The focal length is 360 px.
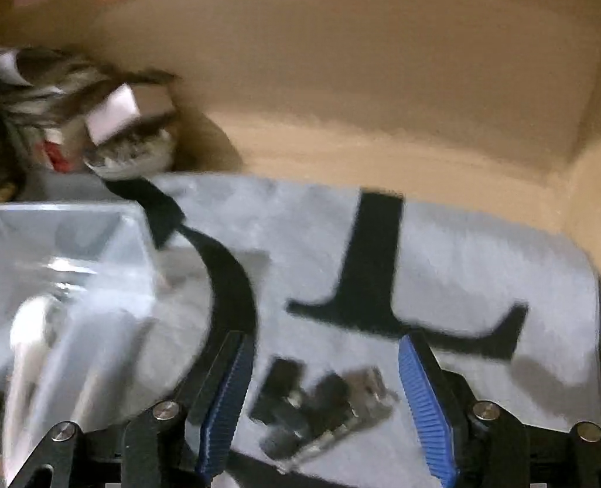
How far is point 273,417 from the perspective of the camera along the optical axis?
0.190 meters

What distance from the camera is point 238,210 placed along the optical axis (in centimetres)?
32.2

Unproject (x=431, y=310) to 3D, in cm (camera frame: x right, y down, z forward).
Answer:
(9.2, 4.7, 24.1)

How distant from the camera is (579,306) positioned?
0.692 ft

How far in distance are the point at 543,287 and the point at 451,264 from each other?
7.9cm

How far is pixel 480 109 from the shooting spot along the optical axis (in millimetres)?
296

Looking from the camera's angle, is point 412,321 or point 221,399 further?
point 412,321

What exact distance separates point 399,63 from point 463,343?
24.5 cm

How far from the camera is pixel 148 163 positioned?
338 mm

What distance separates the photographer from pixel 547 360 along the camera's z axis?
0.201 m

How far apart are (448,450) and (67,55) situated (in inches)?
20.23

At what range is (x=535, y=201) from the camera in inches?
13.02

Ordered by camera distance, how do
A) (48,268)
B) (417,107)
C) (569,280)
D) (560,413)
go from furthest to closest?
(417,107), (48,268), (569,280), (560,413)

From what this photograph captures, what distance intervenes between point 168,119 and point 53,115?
13.3 cm

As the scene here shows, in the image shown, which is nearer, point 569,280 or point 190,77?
point 569,280

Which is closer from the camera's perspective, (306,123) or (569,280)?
(569,280)

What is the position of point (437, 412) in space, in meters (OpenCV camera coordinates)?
(0.032, 0.040, 0.075)

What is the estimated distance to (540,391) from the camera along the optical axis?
0.186m

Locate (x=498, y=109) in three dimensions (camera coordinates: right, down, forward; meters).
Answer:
(0.185, -0.130, 0.288)

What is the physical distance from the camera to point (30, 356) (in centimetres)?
17.3

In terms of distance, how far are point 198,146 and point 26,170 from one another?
217 millimetres

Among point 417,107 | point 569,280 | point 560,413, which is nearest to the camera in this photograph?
point 560,413

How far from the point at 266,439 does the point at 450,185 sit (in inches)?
11.96
